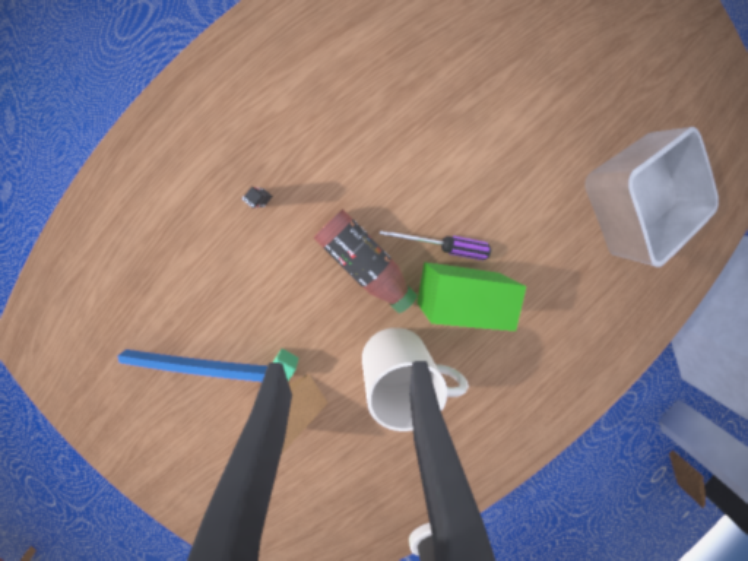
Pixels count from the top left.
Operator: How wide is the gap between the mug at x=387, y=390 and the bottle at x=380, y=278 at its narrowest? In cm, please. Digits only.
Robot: 2.6
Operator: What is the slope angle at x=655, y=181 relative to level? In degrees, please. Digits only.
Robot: 0
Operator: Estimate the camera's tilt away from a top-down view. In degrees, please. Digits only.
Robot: 13
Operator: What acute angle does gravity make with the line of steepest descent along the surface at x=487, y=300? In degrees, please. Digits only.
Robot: 90
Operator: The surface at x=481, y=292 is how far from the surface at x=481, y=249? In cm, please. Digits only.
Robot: 6.7
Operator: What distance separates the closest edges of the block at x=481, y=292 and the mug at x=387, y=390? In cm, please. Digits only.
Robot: 3.4
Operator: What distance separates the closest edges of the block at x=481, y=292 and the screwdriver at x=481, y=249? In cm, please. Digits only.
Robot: 1.3
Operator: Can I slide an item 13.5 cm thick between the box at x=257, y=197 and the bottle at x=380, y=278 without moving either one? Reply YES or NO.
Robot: NO
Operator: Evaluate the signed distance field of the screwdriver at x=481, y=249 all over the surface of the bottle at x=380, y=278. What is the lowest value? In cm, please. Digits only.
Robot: 1.1
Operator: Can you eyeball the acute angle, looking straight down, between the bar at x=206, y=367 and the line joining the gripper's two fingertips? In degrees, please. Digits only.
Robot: 6
